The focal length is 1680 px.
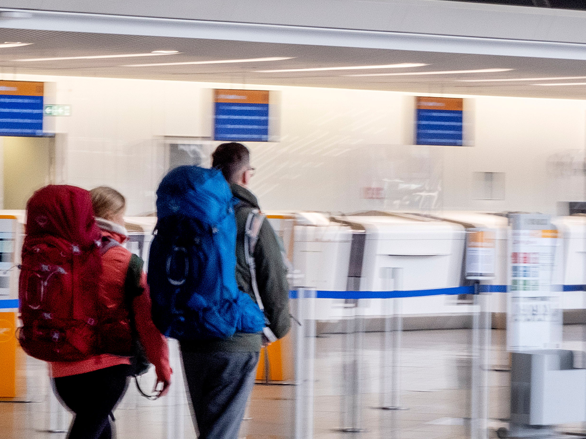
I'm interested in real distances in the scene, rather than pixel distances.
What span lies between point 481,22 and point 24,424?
867 centimetres

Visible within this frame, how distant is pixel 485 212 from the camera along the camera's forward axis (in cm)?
2402

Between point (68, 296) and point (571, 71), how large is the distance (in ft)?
47.0

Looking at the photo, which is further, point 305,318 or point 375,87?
point 375,87

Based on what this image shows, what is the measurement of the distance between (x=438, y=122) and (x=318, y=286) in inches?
157

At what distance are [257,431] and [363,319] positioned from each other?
9909 millimetres

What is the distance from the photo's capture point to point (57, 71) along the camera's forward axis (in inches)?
767

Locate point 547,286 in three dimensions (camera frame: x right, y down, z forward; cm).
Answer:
(170, 45, 1143)

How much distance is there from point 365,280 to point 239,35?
4577 mm

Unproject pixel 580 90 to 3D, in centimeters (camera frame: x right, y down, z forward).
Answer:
(388, -175, 2318)

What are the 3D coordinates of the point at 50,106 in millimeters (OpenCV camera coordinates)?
(-2882, -1350, 19890)

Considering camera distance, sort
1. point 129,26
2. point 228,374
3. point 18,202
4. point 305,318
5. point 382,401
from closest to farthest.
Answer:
point 228,374 < point 305,318 < point 382,401 < point 129,26 < point 18,202

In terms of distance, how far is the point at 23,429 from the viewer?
1138cm

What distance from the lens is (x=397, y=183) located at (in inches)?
903

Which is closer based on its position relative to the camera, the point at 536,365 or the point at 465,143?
the point at 536,365

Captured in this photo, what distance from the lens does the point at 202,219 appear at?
6815mm

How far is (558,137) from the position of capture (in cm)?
2505

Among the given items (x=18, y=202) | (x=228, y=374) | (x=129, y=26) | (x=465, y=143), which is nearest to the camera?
(x=228, y=374)

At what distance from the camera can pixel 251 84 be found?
2142 cm

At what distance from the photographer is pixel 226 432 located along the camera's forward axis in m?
6.96

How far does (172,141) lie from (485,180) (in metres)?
5.25

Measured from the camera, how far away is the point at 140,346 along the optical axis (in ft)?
23.2

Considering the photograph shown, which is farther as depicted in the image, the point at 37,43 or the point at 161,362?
the point at 37,43
